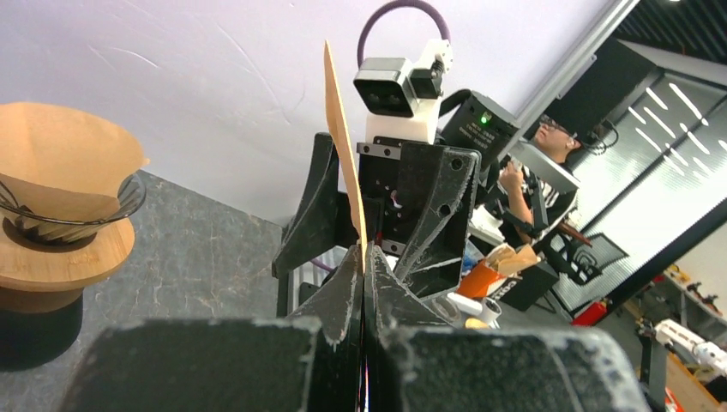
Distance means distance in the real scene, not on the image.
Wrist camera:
Operator: Could you work out the distance between the spot at pixel (467,378) and the spot at pixel (127,142)?
Robot: 0.363m
Operator: So is the spot at pixel (603,208) further from the camera than 7.5m, would you say?
Robot: no
Operator: If you measured straight from the spot at pixel (603,208) to the spot at pixel (100,324) with a ruler, what would you get?
Robot: 4.417m
Operator: From where the camera sits, does the spot at pixel (666,95) lie nearer than the spot at pixel (100,324)?
Robot: no
Operator: I want to know how far the spot at pixel (684,258) is from the camera.
Robot: 3.541m
Operator: which is nearer, the spot at pixel (127,142) or the spot at pixel (299,58)
Robot: the spot at pixel (127,142)
